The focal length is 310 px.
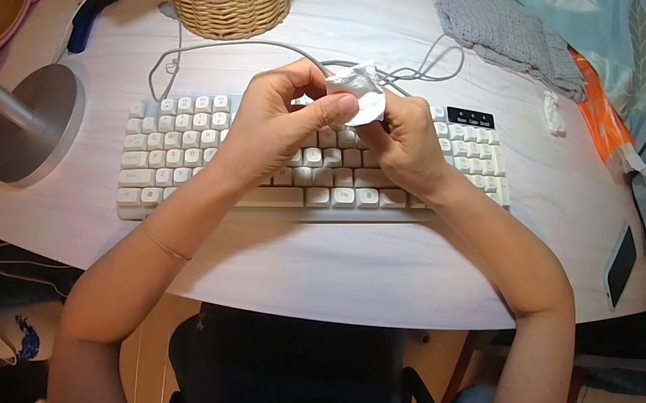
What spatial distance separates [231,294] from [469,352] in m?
1.196

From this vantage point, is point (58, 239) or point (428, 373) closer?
point (58, 239)

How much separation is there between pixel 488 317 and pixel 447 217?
140mm

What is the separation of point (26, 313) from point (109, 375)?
724 millimetres

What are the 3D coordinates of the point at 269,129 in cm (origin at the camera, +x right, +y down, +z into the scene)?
(-3.4, -4.8, 19.6)

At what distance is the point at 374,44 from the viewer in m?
0.361

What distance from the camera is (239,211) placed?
0.272m

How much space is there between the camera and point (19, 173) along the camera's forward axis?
0.776 ft

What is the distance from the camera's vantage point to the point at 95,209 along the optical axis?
0.847 feet

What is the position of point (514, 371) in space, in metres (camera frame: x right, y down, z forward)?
(0.197, 0.160, 0.225)

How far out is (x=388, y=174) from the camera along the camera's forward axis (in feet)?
0.811

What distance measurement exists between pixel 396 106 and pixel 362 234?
0.126 m

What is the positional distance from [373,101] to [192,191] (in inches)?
5.57

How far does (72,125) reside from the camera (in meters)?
0.263

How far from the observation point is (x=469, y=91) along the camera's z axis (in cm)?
36.2

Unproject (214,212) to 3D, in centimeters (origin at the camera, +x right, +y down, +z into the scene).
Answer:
(-7.6, 0.8, 20.9)

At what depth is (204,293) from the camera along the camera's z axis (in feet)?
0.848

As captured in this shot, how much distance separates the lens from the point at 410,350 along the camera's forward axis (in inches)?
33.91

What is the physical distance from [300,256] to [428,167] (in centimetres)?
13.8
